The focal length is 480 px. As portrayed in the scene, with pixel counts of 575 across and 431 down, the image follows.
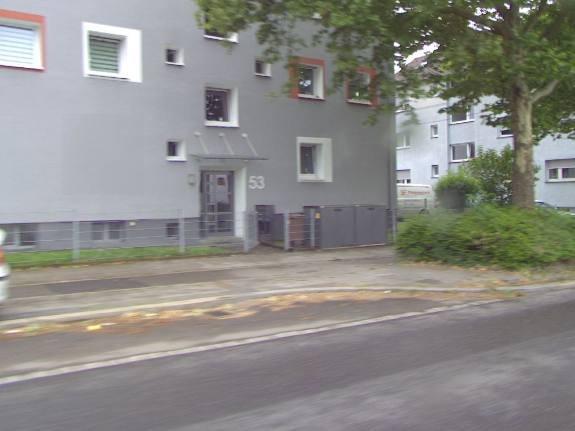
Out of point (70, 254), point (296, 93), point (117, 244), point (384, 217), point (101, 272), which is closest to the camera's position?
point (101, 272)

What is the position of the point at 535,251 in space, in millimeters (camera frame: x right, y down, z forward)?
(4215, 584, 8667)

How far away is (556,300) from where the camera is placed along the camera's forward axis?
708 cm

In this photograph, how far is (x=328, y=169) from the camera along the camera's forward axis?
18.0m

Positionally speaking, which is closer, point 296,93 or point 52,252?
point 52,252

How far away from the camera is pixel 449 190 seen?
1970 centimetres

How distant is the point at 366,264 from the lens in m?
9.92

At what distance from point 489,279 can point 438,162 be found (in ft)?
87.7

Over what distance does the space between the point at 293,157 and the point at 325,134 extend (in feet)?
5.59

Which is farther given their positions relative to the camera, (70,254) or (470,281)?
(70,254)

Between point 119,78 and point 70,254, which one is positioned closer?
point 70,254

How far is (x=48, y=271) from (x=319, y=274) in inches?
206

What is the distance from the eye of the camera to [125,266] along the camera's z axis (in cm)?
1003

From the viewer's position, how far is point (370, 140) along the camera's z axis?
1920cm

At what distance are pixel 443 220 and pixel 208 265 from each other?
5.04 meters

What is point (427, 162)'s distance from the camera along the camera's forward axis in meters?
33.9

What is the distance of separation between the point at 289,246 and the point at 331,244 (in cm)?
146

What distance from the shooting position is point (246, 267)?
10.0 m

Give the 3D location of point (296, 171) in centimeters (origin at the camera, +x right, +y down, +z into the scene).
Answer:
(30, -150, 1715)

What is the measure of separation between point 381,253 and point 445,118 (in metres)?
22.6

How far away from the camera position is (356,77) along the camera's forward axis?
36.5 feet

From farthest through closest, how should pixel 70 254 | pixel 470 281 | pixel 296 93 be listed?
pixel 296 93, pixel 70 254, pixel 470 281

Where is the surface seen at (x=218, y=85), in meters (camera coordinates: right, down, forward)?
(-2.29, -4.14, 15.68)
